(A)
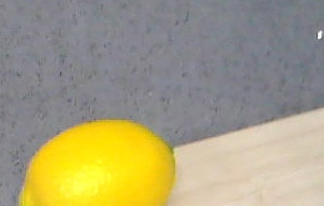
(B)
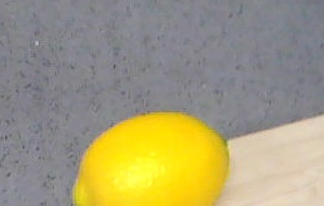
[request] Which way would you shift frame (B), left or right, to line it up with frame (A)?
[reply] Left
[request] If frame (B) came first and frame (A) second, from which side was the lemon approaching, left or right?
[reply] Right
